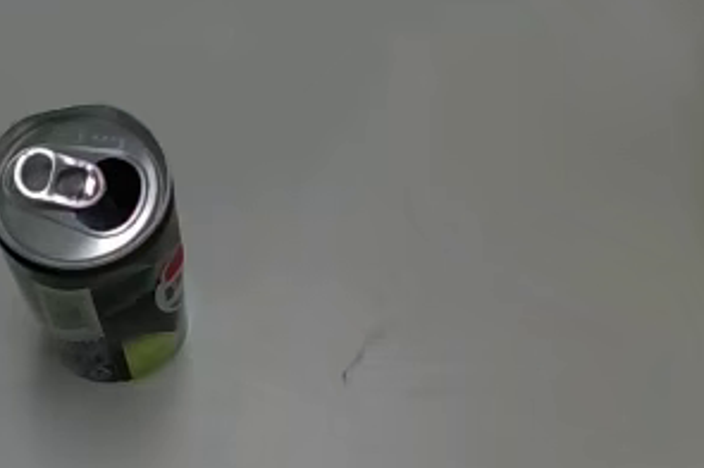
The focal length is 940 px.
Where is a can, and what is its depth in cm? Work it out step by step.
Location: (89, 225)
Edge pixels: (10, 265), (177, 223)
Apparent size = sqrt((177 - 10)^2 + (265 - 223)^2) = 172 px
Actual size ≈ 4.7 cm
Distance = focal length * actual size / apparent size = 940 * 4.7 / 172 = 25.7 cm
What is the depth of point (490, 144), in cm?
39.7
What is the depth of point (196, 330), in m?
0.35
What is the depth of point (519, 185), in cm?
39.1
